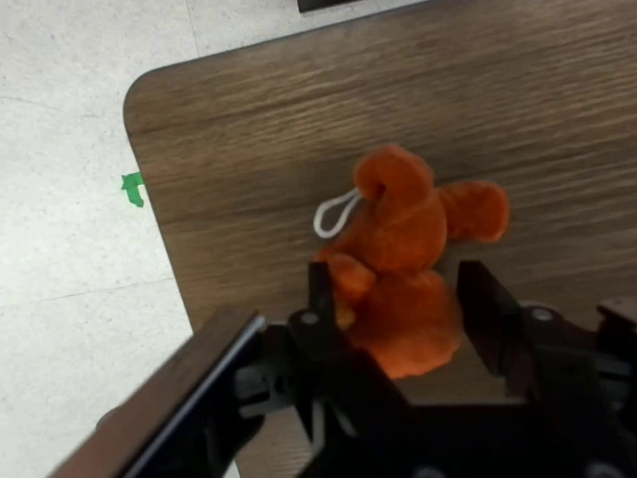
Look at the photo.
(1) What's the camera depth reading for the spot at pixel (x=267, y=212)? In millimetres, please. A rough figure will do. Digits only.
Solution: 178
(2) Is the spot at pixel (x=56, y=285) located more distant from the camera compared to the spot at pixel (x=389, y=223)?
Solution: yes
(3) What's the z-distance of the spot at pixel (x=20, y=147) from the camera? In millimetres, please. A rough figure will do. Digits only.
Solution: 921
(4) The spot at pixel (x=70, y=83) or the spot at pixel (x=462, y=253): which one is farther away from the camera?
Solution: spot at pixel (x=70, y=83)
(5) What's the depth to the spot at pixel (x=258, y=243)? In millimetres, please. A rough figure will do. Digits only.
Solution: 182
